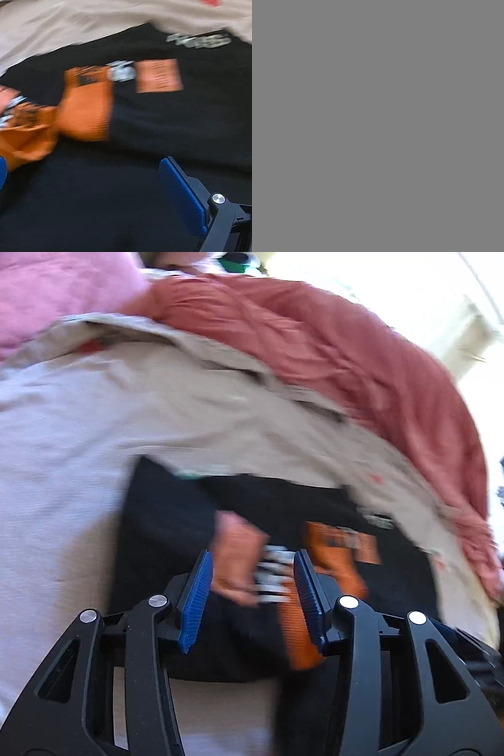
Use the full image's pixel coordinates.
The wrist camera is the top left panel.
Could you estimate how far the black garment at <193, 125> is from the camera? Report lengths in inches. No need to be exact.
7

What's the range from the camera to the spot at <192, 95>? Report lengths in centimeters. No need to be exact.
19

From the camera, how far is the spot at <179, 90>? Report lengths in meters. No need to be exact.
0.20

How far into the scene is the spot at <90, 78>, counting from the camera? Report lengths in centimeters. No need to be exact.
20

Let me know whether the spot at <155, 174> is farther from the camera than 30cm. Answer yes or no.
No

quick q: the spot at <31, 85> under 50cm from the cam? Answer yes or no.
Yes

